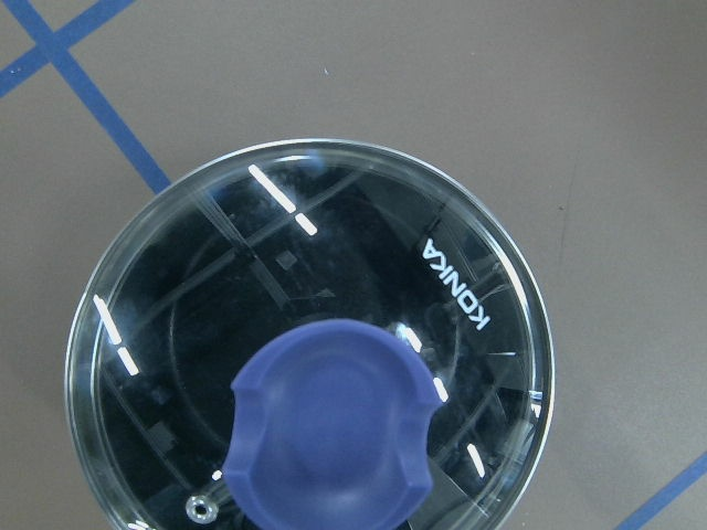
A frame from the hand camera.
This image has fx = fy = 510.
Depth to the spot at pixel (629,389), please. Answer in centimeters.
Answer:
29.7 cm
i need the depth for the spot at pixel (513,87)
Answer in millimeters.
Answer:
278 mm
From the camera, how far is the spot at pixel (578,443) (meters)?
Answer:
0.296 m
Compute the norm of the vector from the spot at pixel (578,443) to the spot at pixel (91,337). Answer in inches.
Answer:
10.3 in
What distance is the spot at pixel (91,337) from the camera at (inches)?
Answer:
7.4 in
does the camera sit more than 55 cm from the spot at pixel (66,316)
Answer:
No
